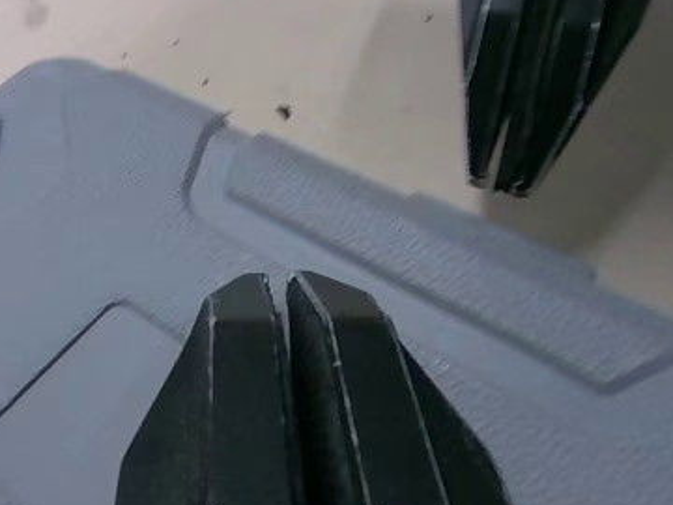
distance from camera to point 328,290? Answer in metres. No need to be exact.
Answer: about 0.09 metres
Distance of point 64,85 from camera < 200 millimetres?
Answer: yes
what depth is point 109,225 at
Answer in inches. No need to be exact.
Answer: about 5 inches
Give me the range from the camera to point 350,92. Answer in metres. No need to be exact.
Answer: about 0.15 metres
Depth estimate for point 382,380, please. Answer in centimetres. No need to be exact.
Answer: about 7 centimetres
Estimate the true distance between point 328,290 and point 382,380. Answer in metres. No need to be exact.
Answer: about 0.02 metres
